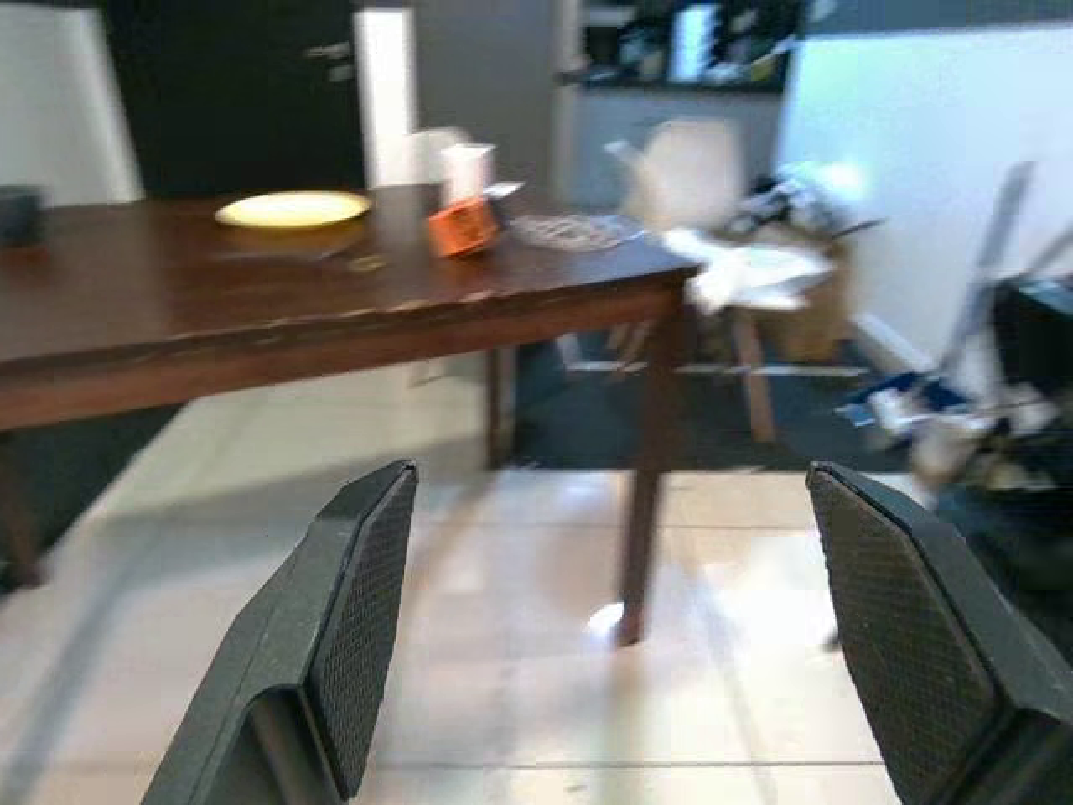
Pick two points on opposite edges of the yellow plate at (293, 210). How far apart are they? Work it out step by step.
Actual size ≈ 20.7 cm
Opposite edges: (218, 210), (368, 210)
Size in the image = 368 − 218 = 150 px
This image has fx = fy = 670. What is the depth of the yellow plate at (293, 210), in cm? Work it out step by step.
Distance from the camera = focal length × actual size / size in the image = 670 × 20.7 / 150 = 92.5 cm
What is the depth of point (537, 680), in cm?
101.2
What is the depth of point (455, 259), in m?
0.79
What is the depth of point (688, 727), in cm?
95.3
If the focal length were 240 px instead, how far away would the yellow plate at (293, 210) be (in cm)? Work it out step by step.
Distance from the camera = focal length × actual size / size in the image = 240 × 20.7 / 150 = 33.1 cm
